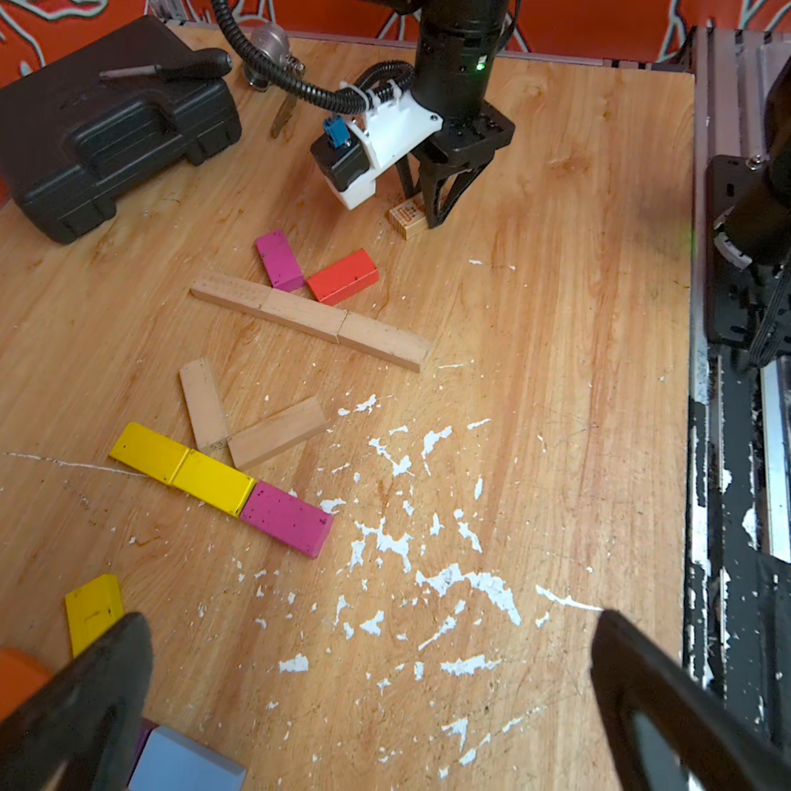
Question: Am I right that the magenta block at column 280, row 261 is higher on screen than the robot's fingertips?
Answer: Yep.

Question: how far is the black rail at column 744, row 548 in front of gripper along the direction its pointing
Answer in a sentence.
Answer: Counting only the direction the gripper points, the black rail at column 744, row 548 is ahead of the jaw tips by 152mm.

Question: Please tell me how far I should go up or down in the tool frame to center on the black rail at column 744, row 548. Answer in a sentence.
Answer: In the gripper's own frame, the vertical correction needed to align with the black rail at column 744, row 548 is 137mm down.

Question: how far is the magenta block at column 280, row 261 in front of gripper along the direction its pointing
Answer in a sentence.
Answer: Counting only the direction the gripper points, the magenta block at column 280, row 261 is ahead of the jaw tips by 354mm.

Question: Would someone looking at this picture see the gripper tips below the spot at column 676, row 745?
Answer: Nope.

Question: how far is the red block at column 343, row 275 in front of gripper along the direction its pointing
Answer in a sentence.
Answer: Counting only the direction the gripper points, the red block at column 343, row 275 is ahead of the jaw tips by 335mm.

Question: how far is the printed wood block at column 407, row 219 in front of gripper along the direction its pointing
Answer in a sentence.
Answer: Counting only the direction the gripper points, the printed wood block at column 407, row 219 is ahead of the jaw tips by 385mm.

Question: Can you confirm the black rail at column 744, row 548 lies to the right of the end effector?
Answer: Yep

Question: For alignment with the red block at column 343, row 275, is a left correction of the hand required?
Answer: Yep

